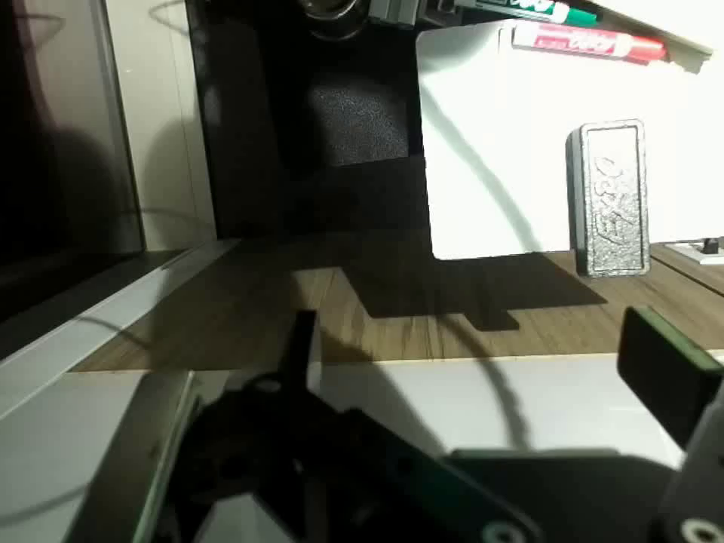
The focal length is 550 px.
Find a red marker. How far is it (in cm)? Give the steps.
Location: (585, 40)
Opposite edges: (511, 32), (666, 53)
Apparent size = sqrt((666 - 511)^2 + (53 - 32)^2) = 156 px
Real size: about 12.5 cm
Distance from the camera = focal length * real size / apparent size = 550 * 12.5 / 156 = 44.1 cm
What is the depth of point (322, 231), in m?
1.60
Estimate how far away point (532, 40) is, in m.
0.46
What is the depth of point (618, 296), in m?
0.86
